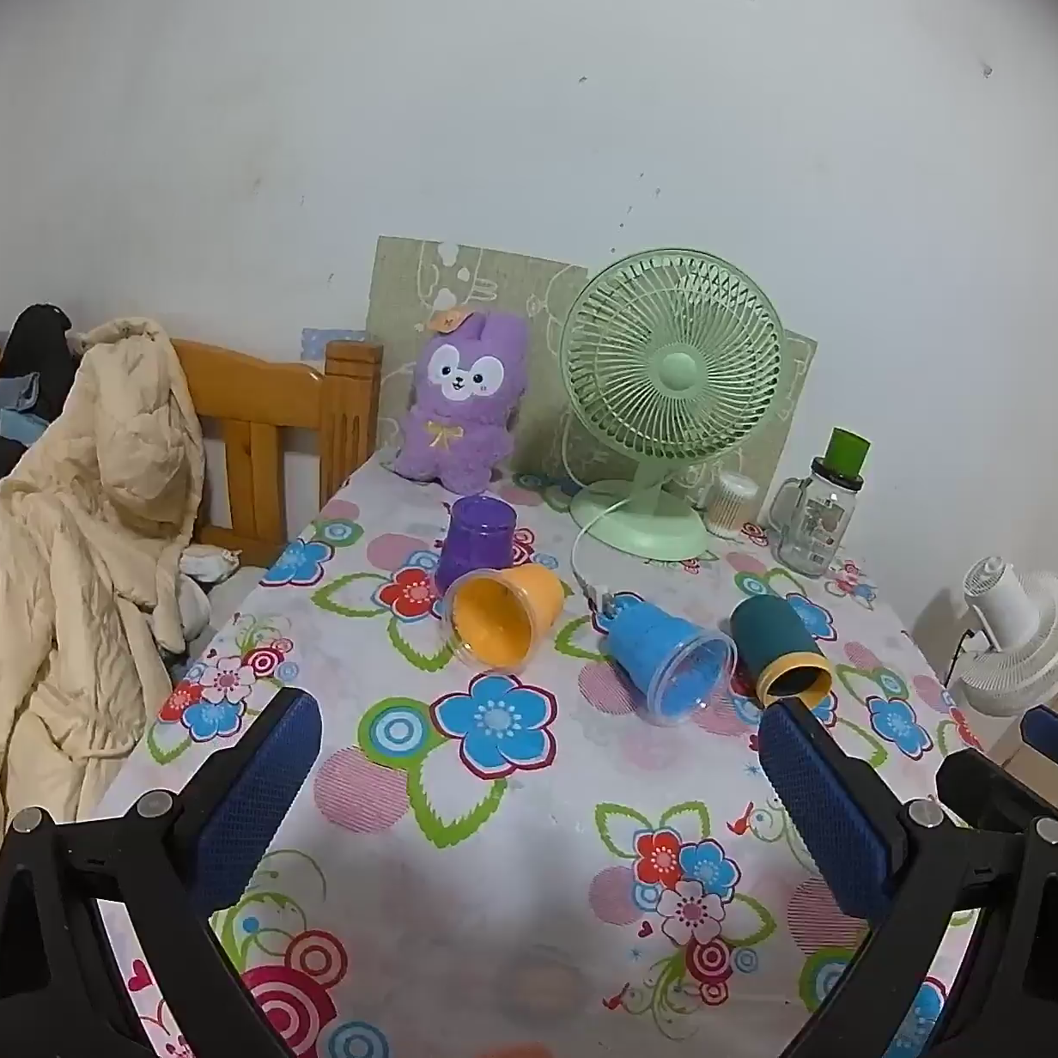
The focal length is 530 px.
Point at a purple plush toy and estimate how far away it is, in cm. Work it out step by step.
Location: (470, 369)
Edge pixels: (415, 387), (512, 410)
Size in pixels = √((512 - 415)² + (410 - 387)²) = 100 px
True size ≈ 12.1 cm
Depth = focal length · true size / size in pixels = 530 · 12.1 / 100 = 64.1 cm
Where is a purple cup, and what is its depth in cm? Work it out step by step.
Location: (479, 540)
Edge pixels: (445, 540), (512, 557)
Size in pixels = √((512 - 445)² + (557 - 540)²) = 69 px
True size ≈ 5.6 cm
Depth = focal length · true size / size in pixels = 530 · 5.6 / 69 = 43.0 cm
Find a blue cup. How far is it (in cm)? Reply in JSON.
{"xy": [675, 660], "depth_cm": 33.4}
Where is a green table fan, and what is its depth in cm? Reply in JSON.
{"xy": [670, 354], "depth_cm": 43.6}
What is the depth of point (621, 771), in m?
0.32
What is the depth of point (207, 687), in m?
0.30
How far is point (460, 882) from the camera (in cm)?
23.4
